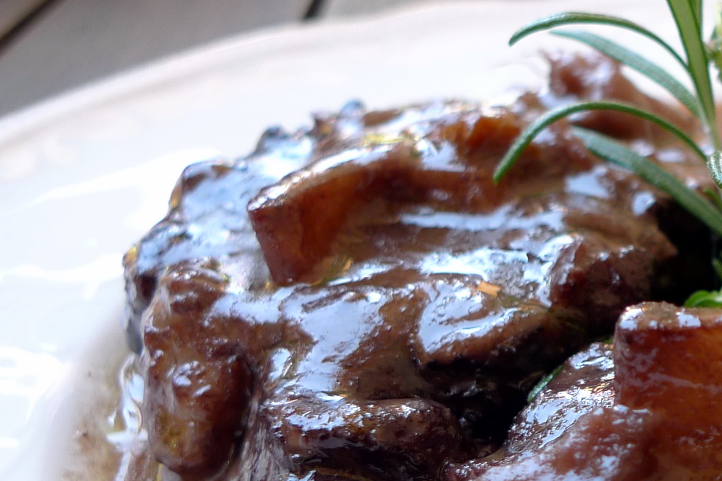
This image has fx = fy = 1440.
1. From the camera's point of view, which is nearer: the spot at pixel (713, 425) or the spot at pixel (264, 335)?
I'd say the spot at pixel (713, 425).
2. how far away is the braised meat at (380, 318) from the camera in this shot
Roughly 0.180 m from the viewpoint.
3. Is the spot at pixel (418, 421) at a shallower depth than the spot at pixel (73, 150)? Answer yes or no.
yes
